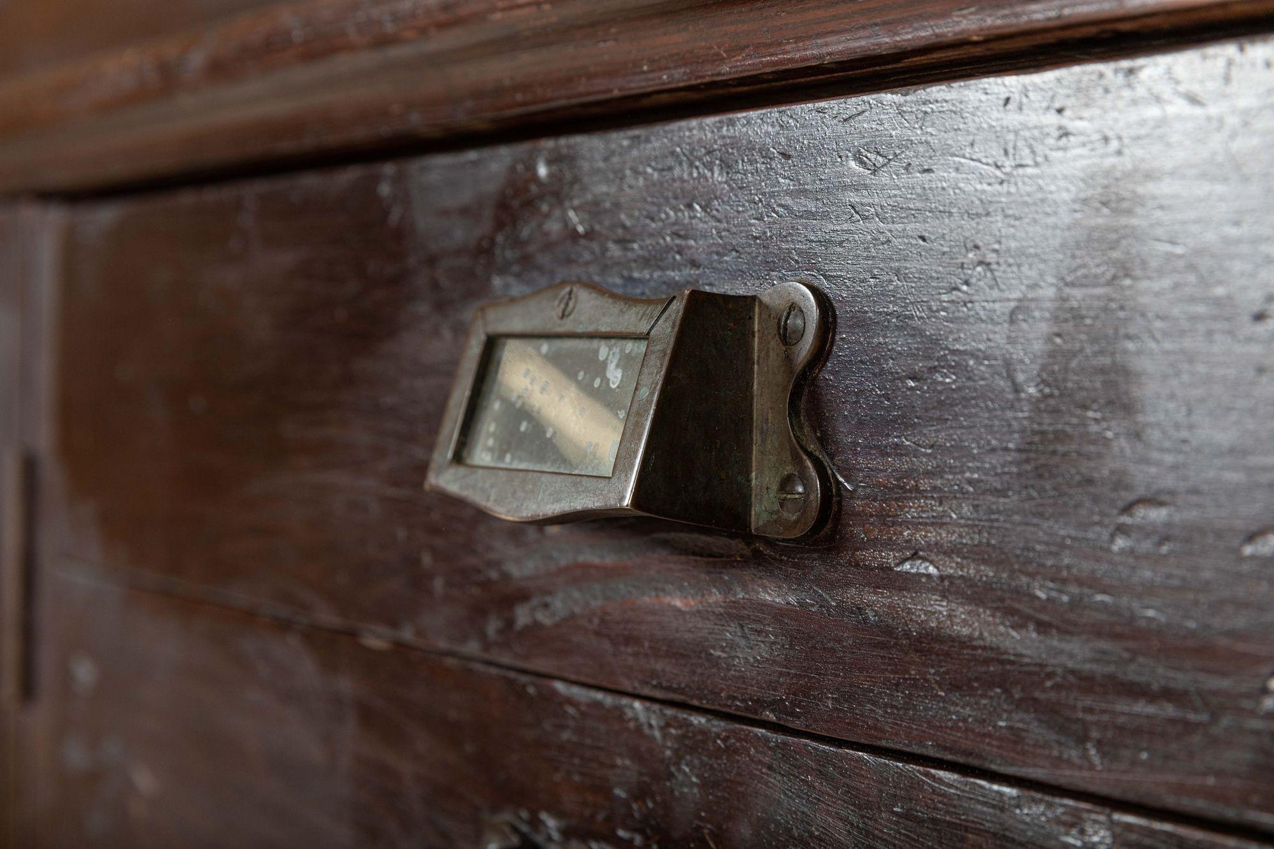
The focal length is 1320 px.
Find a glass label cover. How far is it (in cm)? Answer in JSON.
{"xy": [551, 403], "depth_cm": 28.6}
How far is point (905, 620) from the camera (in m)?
0.268
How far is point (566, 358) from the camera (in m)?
0.289
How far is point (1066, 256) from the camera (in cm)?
25.0
